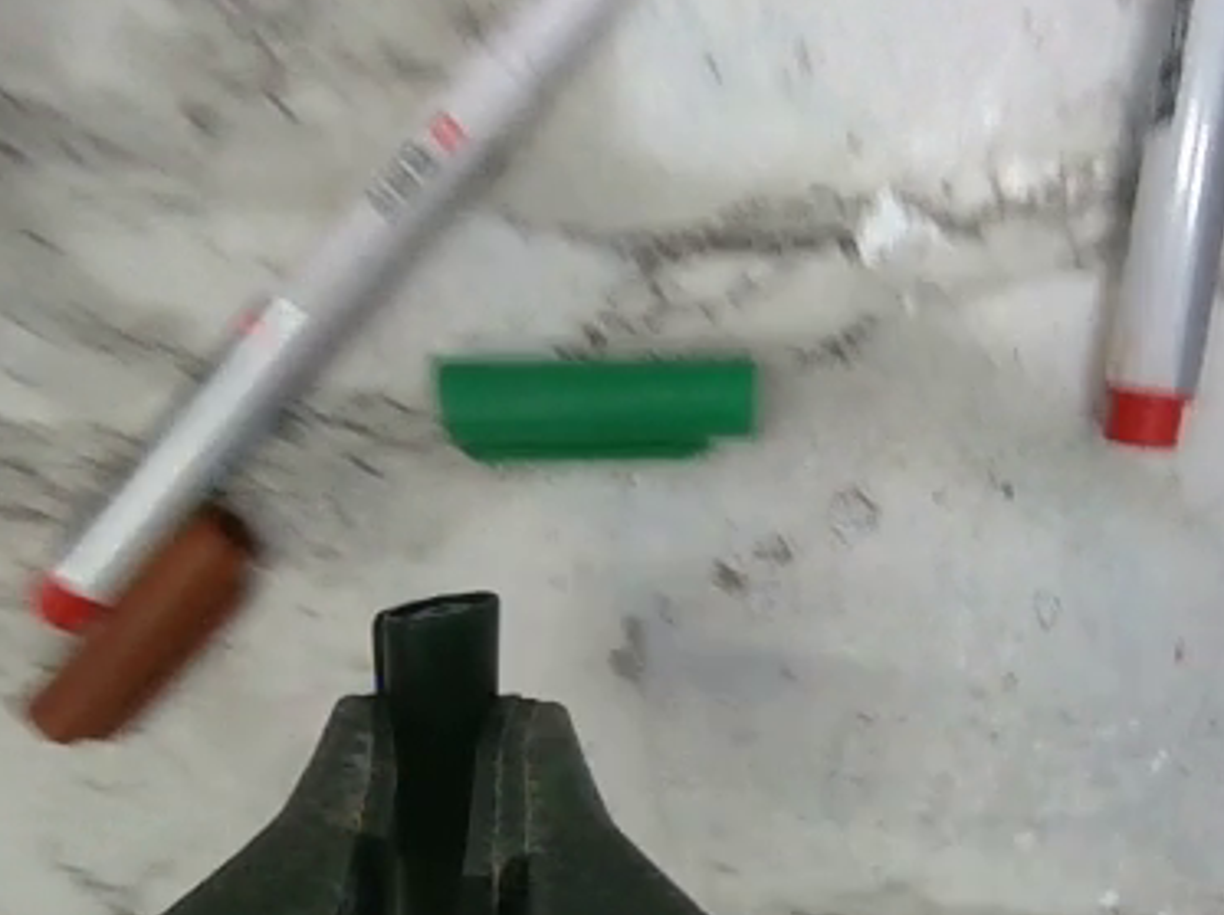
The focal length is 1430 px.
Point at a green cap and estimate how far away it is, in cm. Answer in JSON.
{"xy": [529, 411], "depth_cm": 18.5}
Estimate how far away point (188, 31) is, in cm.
19.1
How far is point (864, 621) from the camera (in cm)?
19.4
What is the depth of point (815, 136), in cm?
18.2
